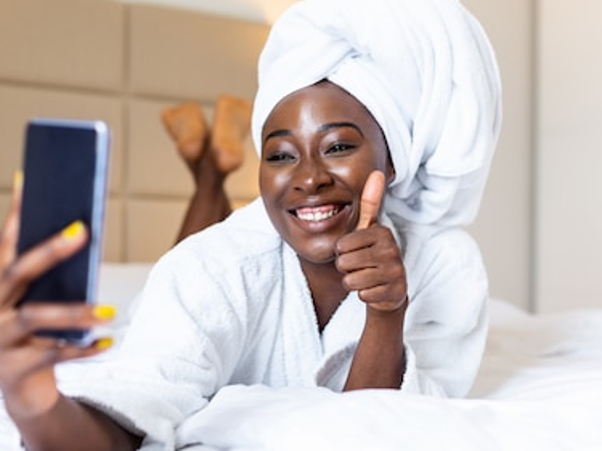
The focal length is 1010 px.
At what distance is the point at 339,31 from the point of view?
3.86 feet

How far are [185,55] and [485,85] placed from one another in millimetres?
1863

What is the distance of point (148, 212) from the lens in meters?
2.85

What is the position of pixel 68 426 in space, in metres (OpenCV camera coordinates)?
(-0.19, 0.16, 0.80)

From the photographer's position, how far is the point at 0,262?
0.68 meters

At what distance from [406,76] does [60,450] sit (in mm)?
589

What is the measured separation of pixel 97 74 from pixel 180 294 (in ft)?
6.08

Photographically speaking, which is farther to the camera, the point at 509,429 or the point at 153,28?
the point at 153,28

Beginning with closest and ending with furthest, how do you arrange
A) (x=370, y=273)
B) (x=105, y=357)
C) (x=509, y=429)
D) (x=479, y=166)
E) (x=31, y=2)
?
(x=509, y=429)
(x=370, y=273)
(x=479, y=166)
(x=105, y=357)
(x=31, y=2)

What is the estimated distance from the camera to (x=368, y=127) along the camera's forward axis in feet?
3.79

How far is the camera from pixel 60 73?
2.70 meters

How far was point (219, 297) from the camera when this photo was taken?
3.46 feet

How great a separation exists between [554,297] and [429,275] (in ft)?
8.05

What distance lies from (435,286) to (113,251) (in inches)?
66.6

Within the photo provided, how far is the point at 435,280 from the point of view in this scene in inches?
50.1

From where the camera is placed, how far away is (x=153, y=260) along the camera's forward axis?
9.47 feet

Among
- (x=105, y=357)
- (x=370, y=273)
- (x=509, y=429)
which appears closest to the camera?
(x=509, y=429)

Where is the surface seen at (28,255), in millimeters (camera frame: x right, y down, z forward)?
(-185, 21, 672)

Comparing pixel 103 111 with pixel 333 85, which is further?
pixel 103 111

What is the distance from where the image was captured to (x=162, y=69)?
287cm

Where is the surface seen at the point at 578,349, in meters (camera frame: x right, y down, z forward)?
(0.51, 0.23, 1.89)

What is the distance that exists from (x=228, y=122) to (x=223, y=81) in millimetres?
697

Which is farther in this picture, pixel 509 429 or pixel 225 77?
pixel 225 77
